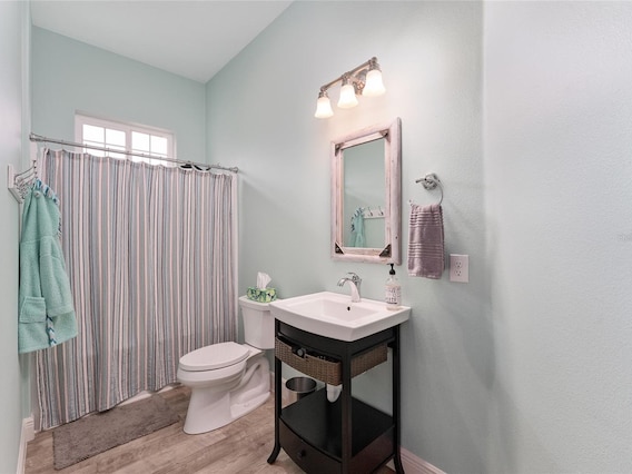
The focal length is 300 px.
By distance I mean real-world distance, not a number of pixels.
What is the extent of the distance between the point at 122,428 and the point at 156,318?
0.76 meters

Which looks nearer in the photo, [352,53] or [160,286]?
[352,53]

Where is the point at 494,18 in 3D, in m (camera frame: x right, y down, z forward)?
(0.76, -0.94, 1.35)

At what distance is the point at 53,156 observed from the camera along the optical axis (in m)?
1.97

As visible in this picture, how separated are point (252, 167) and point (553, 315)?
2345 millimetres

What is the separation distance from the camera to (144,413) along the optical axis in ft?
6.99

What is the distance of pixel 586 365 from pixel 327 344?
947 millimetres

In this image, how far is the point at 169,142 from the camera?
320 cm

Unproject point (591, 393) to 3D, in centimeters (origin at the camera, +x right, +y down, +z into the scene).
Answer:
(95, 54, 111)

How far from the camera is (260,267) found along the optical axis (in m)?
2.67

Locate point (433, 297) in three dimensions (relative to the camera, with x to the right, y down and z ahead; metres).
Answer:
(0.58, 0.30, 1.55)

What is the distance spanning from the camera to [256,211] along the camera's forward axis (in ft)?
8.95

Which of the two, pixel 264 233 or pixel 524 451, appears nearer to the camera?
pixel 524 451

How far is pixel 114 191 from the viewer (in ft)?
7.32

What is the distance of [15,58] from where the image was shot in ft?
4.47

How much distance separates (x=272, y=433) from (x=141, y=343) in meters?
1.24

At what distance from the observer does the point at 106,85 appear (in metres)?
2.72

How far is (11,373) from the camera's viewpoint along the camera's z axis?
4.17 feet

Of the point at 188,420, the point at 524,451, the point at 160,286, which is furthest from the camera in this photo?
the point at 160,286

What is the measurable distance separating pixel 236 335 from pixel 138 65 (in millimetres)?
2804

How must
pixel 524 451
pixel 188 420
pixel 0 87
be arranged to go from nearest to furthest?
pixel 0 87, pixel 524 451, pixel 188 420

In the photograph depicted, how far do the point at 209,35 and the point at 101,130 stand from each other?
1.34 meters

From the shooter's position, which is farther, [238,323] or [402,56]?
[238,323]
